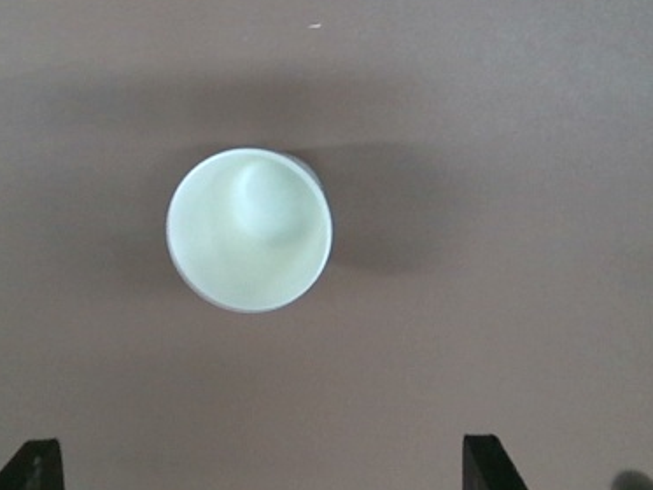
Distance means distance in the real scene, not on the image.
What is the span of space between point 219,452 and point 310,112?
21.8 cm

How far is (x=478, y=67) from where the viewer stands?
1.190 feet

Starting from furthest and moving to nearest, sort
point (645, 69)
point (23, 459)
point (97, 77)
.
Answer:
point (97, 77)
point (645, 69)
point (23, 459)

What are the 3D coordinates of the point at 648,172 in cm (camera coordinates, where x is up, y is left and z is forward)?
(4.0, -17.3, 36.7)

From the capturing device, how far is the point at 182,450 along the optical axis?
431 mm

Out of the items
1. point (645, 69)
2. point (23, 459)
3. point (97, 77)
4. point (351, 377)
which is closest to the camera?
point (23, 459)

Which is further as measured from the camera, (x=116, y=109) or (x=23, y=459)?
(x=116, y=109)

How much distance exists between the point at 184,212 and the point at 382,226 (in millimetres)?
118

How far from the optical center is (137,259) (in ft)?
1.332

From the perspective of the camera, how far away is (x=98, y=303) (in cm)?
41.5

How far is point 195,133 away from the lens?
386mm

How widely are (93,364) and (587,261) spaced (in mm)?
301

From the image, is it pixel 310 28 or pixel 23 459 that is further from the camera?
pixel 310 28

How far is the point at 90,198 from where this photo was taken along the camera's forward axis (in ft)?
1.313

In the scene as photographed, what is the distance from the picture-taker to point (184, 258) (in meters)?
0.324

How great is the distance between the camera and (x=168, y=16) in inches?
14.63

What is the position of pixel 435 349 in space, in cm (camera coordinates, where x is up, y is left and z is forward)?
(-6.0, -6.3, 40.1)

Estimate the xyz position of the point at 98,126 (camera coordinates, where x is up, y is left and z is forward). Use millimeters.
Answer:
(69, 134, 390)

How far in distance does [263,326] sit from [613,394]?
205 millimetres

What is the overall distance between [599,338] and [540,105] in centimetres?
13.6

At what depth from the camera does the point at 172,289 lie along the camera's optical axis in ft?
1.339

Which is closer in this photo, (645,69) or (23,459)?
(23,459)

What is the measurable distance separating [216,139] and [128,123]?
5.3 cm
